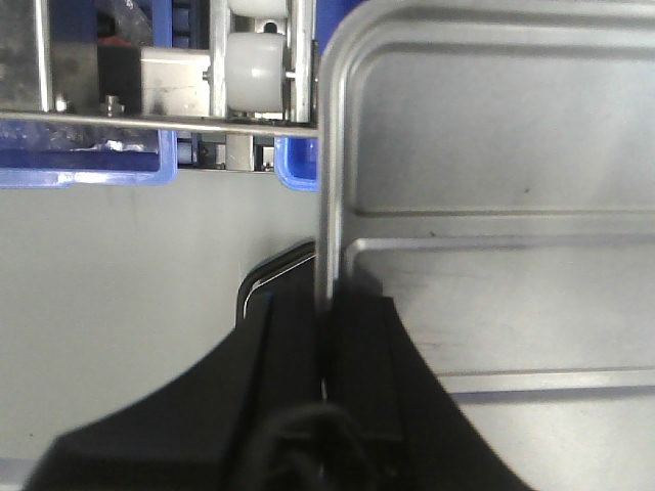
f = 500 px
Of the spot at <642, 146> and the floor at <133, 317>, the lower depth value goes to the spot at <642, 146>.
Of the spot at <585, 157> and the spot at <334, 339>, the lower depth value goes to the spot at <334, 339>.
The spot at <509, 127> appears at a camera distance of 0.122 meters.
Measured from the camera, the spot at <353, 133> is 0.116 meters away.
